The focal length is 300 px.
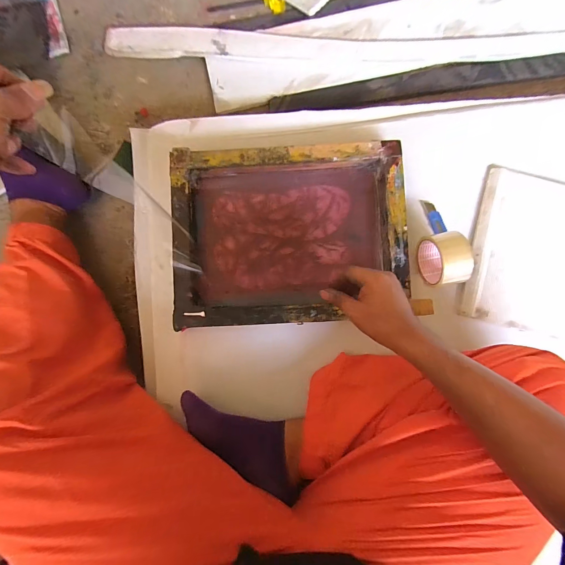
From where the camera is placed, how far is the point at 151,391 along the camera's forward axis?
550 mm

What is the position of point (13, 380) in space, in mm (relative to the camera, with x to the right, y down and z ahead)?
(-349, 127, 388)

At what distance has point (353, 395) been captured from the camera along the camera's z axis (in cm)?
47.9

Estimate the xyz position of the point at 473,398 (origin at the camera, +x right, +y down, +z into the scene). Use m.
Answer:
(0.207, 0.126, 0.325)

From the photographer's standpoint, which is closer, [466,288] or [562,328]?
[466,288]

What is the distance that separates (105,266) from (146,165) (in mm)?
213

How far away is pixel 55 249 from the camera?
1.670ft

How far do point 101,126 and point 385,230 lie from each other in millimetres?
599

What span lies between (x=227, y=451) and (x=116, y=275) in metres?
0.397

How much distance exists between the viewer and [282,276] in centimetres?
54.3

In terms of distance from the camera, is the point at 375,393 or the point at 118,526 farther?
the point at 375,393

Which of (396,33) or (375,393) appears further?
(396,33)

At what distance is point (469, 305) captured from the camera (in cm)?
52.9

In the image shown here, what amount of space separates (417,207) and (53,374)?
0.654 meters

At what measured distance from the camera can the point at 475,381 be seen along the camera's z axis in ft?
1.067

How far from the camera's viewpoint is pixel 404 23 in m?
0.637

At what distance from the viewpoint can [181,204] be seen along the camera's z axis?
1.721ft

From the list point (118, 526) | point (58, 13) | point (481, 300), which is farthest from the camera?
point (58, 13)

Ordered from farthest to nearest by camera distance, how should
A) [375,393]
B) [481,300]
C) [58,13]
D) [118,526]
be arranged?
[58,13]
[481,300]
[375,393]
[118,526]

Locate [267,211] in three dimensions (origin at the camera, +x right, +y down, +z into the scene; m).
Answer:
(-0.028, -0.129, 0.544)

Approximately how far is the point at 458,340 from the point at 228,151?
0.525 m

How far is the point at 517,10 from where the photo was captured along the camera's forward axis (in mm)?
632

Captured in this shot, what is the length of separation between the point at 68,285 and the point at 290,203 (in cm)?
40.4
